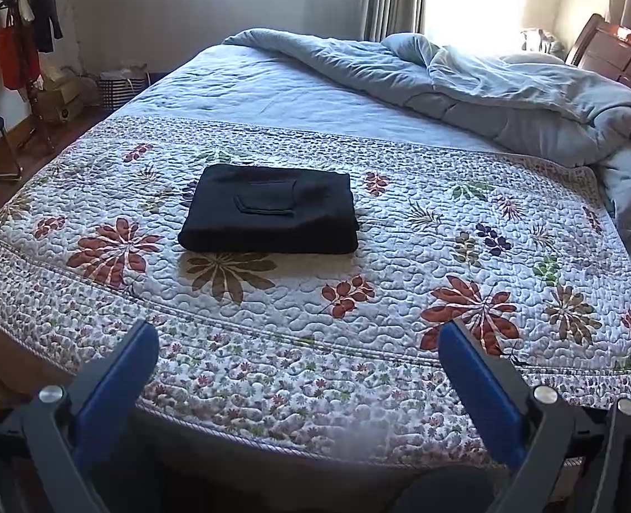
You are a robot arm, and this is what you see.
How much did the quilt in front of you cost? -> I can't tell what the quilt cost just from what I see.
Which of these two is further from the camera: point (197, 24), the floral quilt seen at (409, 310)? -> I think point (197, 24).
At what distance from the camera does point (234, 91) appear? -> Looks like 1.120 metres.
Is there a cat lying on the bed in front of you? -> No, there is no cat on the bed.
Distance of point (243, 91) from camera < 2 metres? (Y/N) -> Y
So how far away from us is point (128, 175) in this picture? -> About 0.696 metres.
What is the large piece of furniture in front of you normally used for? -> It is a bed, which is normally used for sleeping or resting.
